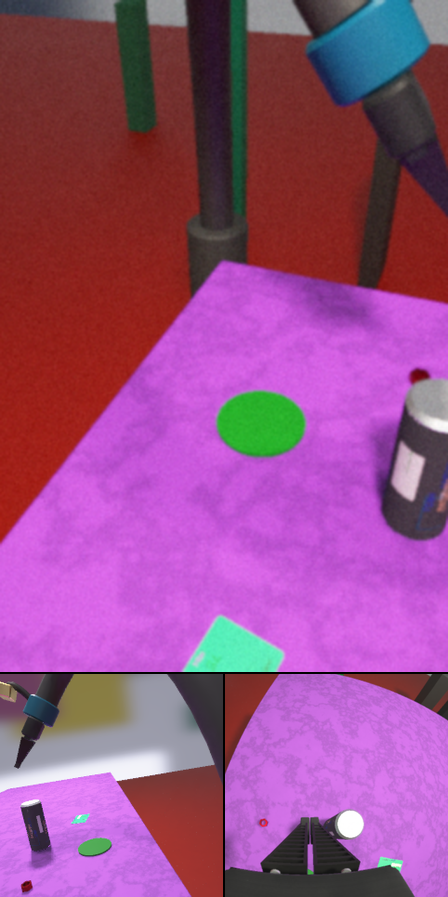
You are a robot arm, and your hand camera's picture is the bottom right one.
**What's the camera's distance to the card at pixel (390, 861)?**
~14.6 inches

**What's the additional depth of point (286, 693) compared with point (436, 871)?**
~3.9 inches

**does the camera sit more than 20 inches from the can at pixel (345, 825)
Answer yes or no.**
No

**What's the range from the camera to the nut at pixel (260, 822)?**
~12.4 inches

**Please report the distance between the lens and point (313, 711).**
~19.1 inches

